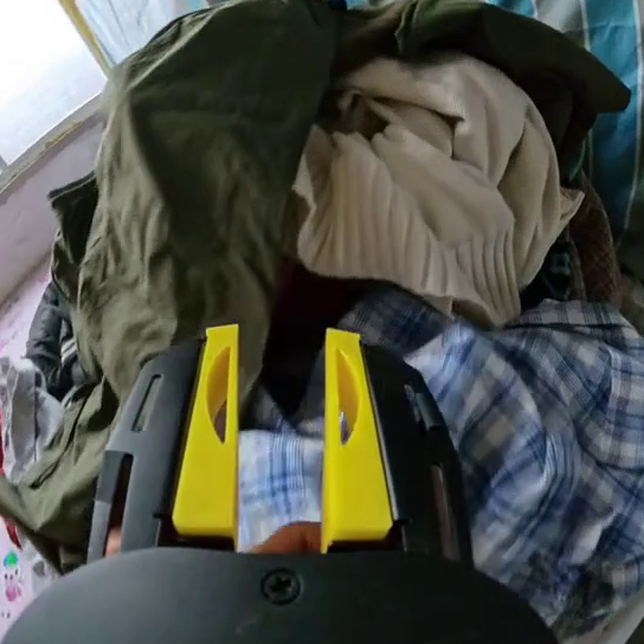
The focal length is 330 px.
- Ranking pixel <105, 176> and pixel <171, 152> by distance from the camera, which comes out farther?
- Pixel <105, 176>, it's more distant.
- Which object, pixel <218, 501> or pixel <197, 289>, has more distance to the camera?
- I think pixel <197, 289>.
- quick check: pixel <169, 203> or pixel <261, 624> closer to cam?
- Pixel <261, 624> sits closer.
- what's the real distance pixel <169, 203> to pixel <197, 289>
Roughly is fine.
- Best guess: 79 millimeters.
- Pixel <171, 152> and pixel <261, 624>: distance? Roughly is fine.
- About 311 millimeters.
